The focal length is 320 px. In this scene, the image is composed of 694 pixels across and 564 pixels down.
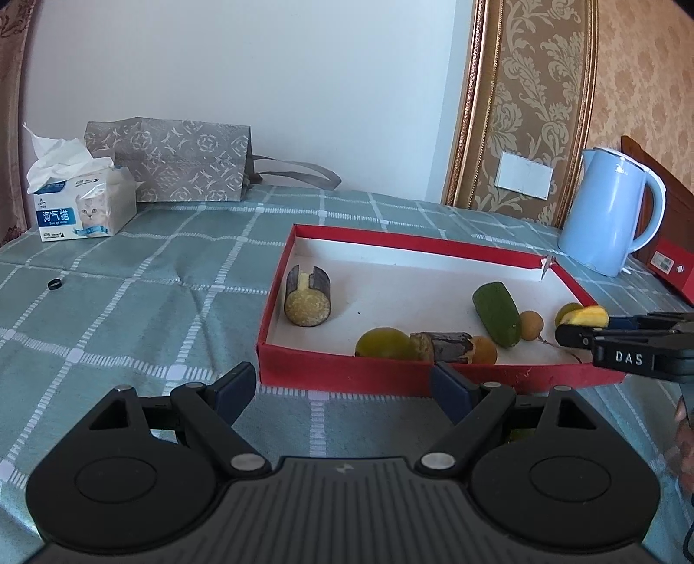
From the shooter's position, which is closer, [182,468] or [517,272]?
[182,468]

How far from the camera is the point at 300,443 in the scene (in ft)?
0.507

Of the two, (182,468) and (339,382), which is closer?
(182,468)

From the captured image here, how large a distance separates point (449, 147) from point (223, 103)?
20.99 inches

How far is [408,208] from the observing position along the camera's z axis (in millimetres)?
560

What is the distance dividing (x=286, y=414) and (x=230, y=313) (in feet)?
0.339

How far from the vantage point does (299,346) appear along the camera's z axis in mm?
218

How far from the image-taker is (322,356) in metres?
0.169

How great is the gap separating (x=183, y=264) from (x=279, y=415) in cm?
19.7

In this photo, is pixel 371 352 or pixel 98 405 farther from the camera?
pixel 371 352

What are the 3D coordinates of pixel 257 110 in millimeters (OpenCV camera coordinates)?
(-198, -412, 652)

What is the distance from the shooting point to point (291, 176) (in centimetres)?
57.7

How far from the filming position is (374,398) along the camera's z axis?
18.8 centimetres

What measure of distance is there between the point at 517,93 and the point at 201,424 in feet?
2.763

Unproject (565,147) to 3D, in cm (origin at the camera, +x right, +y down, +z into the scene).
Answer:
(59.1, -37.6, 65.5)

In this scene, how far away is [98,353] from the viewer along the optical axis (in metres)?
0.175

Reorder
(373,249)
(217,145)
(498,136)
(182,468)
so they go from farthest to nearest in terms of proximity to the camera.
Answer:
(498,136), (217,145), (373,249), (182,468)

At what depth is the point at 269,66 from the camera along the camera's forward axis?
23.66 inches

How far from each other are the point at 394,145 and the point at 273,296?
0.642m

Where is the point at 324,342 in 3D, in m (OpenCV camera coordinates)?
(-0.013, 0.038, 0.225)

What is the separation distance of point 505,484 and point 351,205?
0.508 meters

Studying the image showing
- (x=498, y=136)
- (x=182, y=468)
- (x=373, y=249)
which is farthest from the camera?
(x=498, y=136)

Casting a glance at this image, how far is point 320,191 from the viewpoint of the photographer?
575 mm
